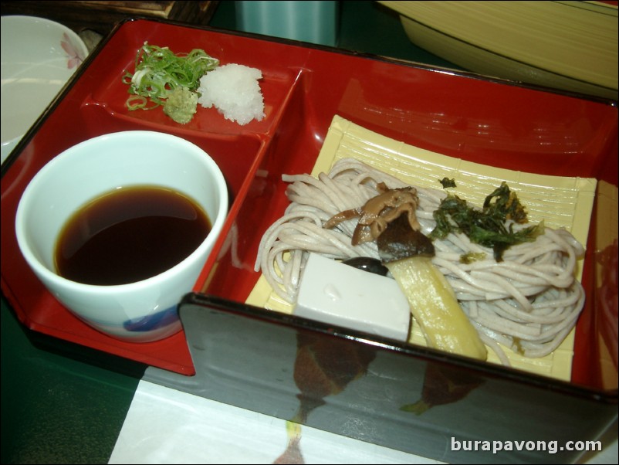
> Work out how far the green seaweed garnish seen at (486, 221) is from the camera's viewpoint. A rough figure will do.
29 centimeters
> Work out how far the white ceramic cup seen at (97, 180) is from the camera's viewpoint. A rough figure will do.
28 centimeters
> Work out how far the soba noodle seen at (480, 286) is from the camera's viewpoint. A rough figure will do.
28 centimeters
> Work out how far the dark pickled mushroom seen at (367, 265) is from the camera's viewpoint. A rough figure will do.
28 centimeters
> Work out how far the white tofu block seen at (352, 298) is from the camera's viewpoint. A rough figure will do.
26 centimeters
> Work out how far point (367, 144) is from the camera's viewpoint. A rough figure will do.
33 centimeters
